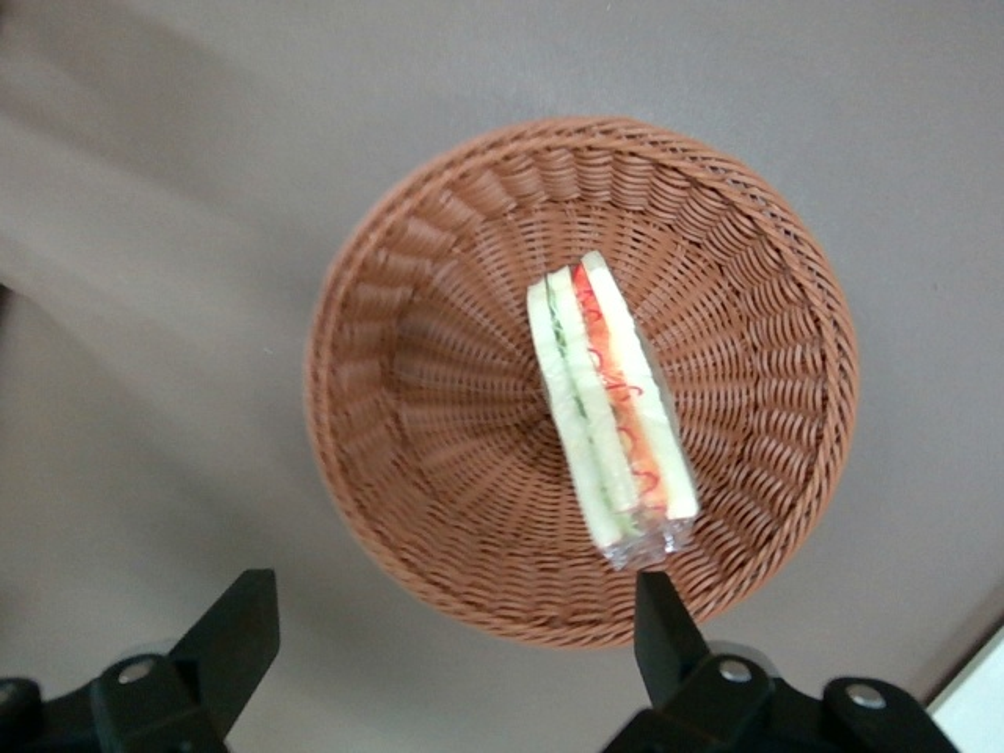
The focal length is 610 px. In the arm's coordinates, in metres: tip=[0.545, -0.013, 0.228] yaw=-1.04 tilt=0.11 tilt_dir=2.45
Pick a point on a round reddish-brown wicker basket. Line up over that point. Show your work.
Round reddish-brown wicker basket: pixel (408, 392)
Where the gripper would land: (518, 401)
Gap right in the image ≈ -0.068 m
Gap up in the image ≈ 0.004 m
Image right, in the arm's axes = (cos(yaw), sin(yaw)) = (cos(-1.04), sin(-1.04)) = (0.506, -0.862)
Image up, in the arm's axes = (-sin(yaw), cos(yaw)) = (0.862, 0.506)
Move = gap right × image right + gap up × image up = -0.068 × (0.506, -0.862) + 0.004 × (0.862, 0.506) = (-0.031, 0.061) m
Target = tip + move = (0.545, -0.013) + (-0.031, 0.061) = (0.514, 0.048) m
Distance to move = √((-0.031)² + 0.061²) = 0.068 m
Lined up before moving (within 0.02 m)? 0.068 ≥ 0.02, so no
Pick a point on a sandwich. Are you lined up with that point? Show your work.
Sandwich: pixel (609, 400)
Where the gripper would land: (518, 401)
Gap right in the image ≈ 0.048 m
Gap up in the image ≈ 0.021 m
Image right, in the arm's axes = (cos(yaw), sin(yaw)) = (cos(-1.04), sin(-1.04)) = (0.506, -0.862)
Image up, in the arm's axes = (-sin(yaw), cos(yaw)) = (0.862, 0.506)
Move = gap right × image right + gap up × image up = 0.048 × (0.506, -0.862) + 0.021 × (0.862, 0.506) = (0.042, -0.031) m
Target = tip + move = (0.545, -0.013) + (0.042, -0.031) = (0.587, -0.044) m
Distance to move = √(0.042² + (-0.031)²) = 0.052 m
Lined up (within 0.02 m)? 0.052 ≥ 0.02, so no
